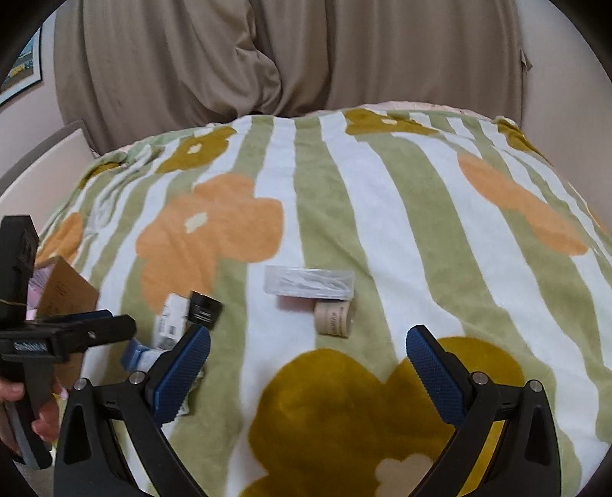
### Relative to the camera, is the point at (358,171) nearer than the point at (469,120)? (Y/N)
Y

### I need to know which of the point at (292,123) and the point at (191,367) is farther from the camera.
The point at (292,123)

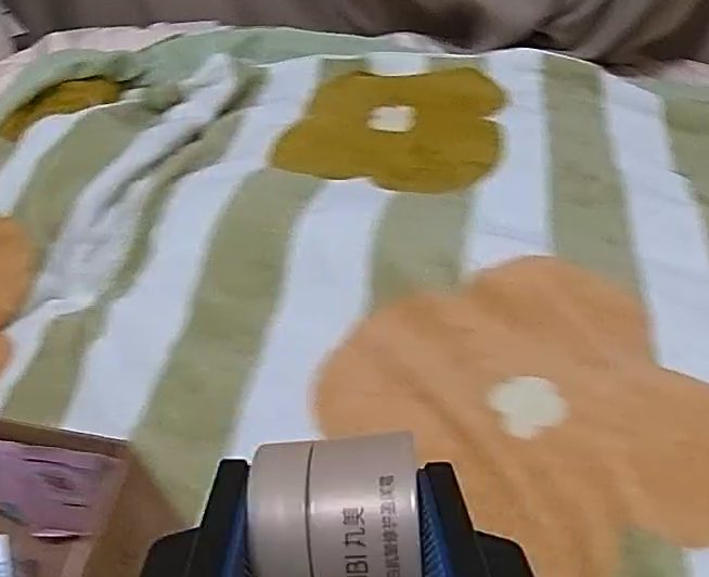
### Relative to the camera, is the point at (535,316) nearer than the point at (433,91)? (Y/N)
Y

### I need to know which of the point at (510,534) and the point at (368,426) is farther from the camera.
The point at (368,426)

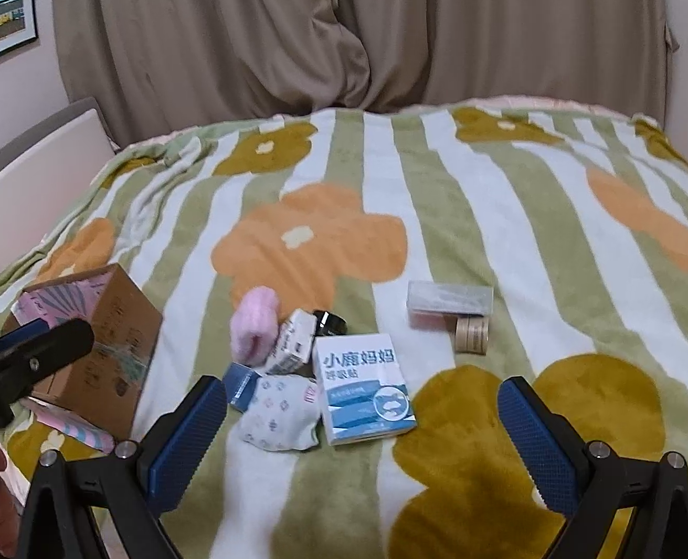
### Relative to the camera, is the point at (297,370) nearer than the point at (490,42)? (Y/N)
Y

### I need to know which of the point at (364,544) and the point at (180,302) is farther from the camera.
The point at (180,302)

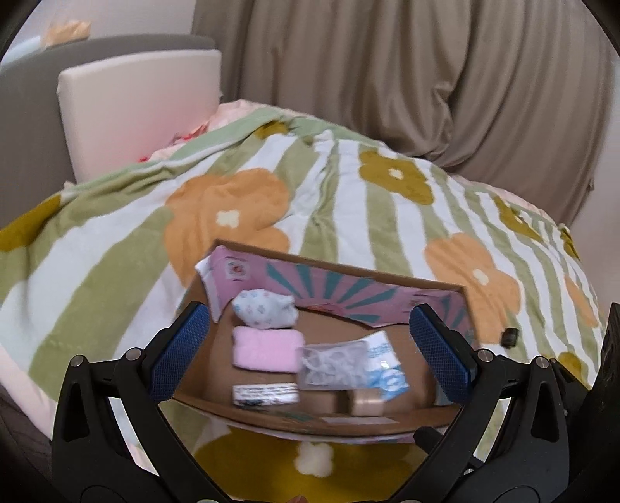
### Relative to the camera, is the point at (178,201) nearer than the point at (251,408)? (Y/N)
N

### I need to know which of the point at (239,414) and the point at (308,171) is farther from the camera.
The point at (308,171)

